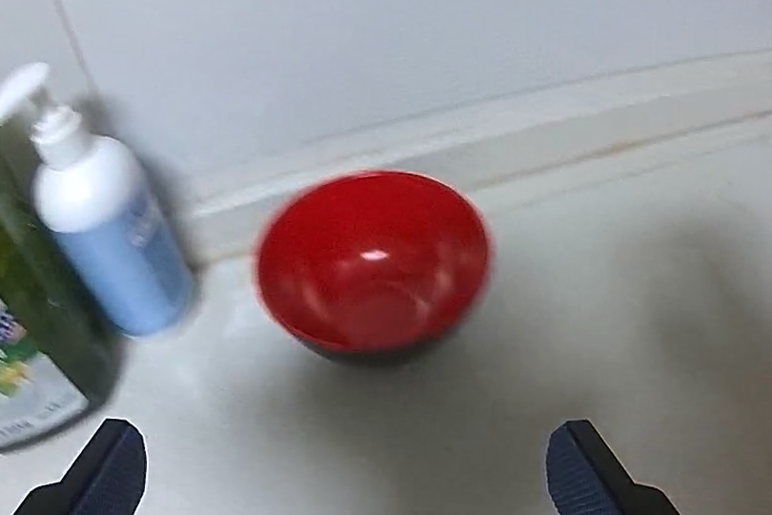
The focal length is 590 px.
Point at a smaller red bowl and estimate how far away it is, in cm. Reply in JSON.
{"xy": [371, 264], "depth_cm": 34.8}
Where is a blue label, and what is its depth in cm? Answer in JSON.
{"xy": [132, 264], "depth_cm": 29.9}
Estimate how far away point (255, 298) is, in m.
0.370
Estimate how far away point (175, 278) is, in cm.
33.4
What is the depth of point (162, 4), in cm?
27.3
